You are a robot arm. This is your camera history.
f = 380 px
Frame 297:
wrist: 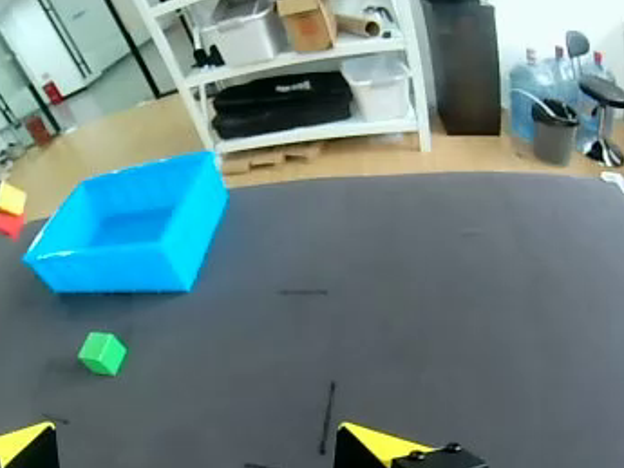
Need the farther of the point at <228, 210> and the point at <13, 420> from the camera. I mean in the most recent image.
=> The point at <228, 210>.
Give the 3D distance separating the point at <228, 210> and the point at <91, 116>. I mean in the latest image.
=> ~13 feet.
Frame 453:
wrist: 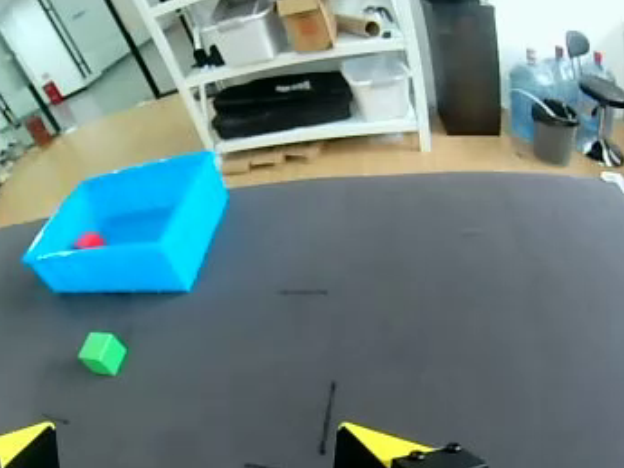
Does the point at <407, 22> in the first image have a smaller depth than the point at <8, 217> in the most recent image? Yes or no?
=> Yes.
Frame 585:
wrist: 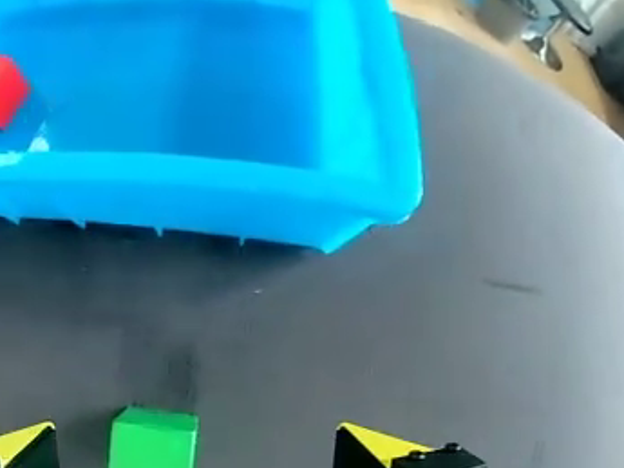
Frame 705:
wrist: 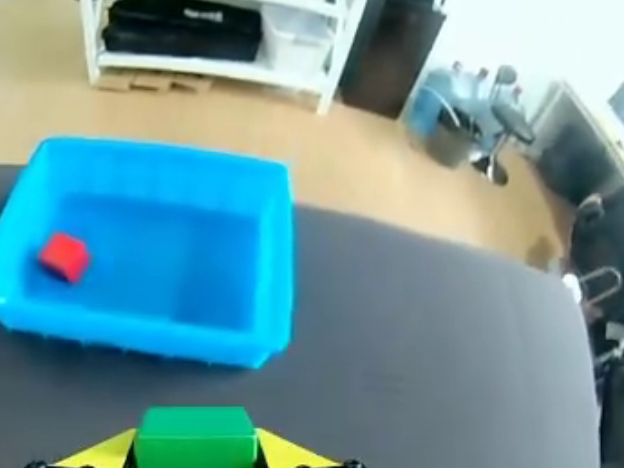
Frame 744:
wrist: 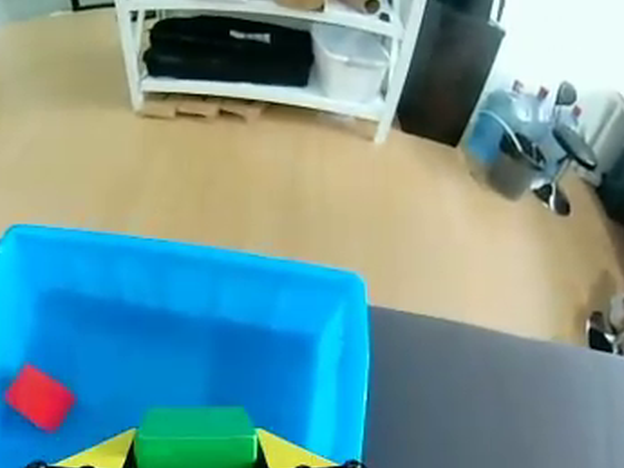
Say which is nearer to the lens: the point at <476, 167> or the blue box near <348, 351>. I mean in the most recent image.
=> The blue box near <348, 351>.
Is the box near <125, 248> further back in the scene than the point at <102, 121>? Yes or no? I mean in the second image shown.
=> No.
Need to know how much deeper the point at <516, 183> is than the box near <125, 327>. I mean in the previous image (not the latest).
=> ~6 feet.
